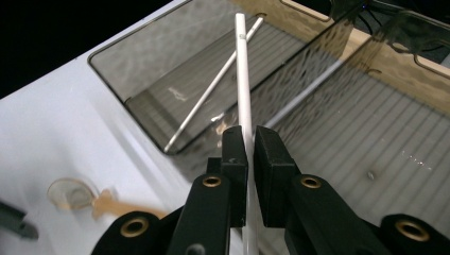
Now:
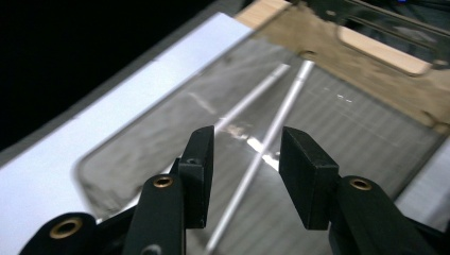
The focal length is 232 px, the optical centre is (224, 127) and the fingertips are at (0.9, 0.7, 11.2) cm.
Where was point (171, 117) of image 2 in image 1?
[155, 41]
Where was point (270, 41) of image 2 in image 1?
[230, 1]
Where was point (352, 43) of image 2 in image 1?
[288, 1]
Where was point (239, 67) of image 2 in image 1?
[207, 13]
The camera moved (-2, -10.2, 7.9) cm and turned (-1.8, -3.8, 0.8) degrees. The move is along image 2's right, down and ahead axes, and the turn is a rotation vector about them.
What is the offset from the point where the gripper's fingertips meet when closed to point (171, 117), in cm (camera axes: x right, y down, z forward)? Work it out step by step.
Match in image 1: (155, 41)
Lens distortion: small
Corrected for the turn = (155, 41) rotated by (1.8, 3.8, -0.8) degrees = (169, 35)
Disparity in y = 35 - 117 = -82 px
Pixels from centre = 35 - 127 = -92 px
Depth = (focal length * move down - pixels from centre * move ahead) / disparity = (232 * (-10.2) - (-92) * 7.9) / (-82) = (-2366.4 - (-726.8)) / (-82) = -1639.6 / (-82) = 20.0 cm
Right of the camera = (x - centre x) * depth / focal length = (171 - 224) * 20.0 / 232 = -4.6 cm
Down from the camera = (y - centre y) * depth / focal length = (117 - 127) * 20.0 / 232 = -0.9 cm
Offset = (right, down, depth) - fingertips = (-4.6, -0.9, 20.0) - (0.9, 0.7, 11.2) = (-5.5, -1.6, 8.8) cm
Between the fingers? no
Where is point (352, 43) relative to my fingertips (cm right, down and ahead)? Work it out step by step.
Match in image 1: (288, 1)
Lens distortion: small
Corrected for the turn = (288, 1) rotated by (1.8, 3.8, -0.8) degrees = (304, -12)
Disparity in y = -12 - 43 = -55 px
Pixels from centre = -12 - 127 = -139 px
Depth = (focal length * move down - pixels from centre * move ahead) / disparity = (232 * (-10.2) - (-139) * 7.9) / (-55) = (-2366.4 - (-1098.1)) / (-55) = -1268.3 / (-55) = 23.1 cm
Right of the camera ≈ 12.9 cm
Down from the camera ≈ -8.5 cm
Offset = (right, down, depth) - fingertips = (12.9, -8.5, 23.1) - (0.9, 0.7, 11.2) = (12.0, -9.2, 11.9) cm
Between the fingers? no
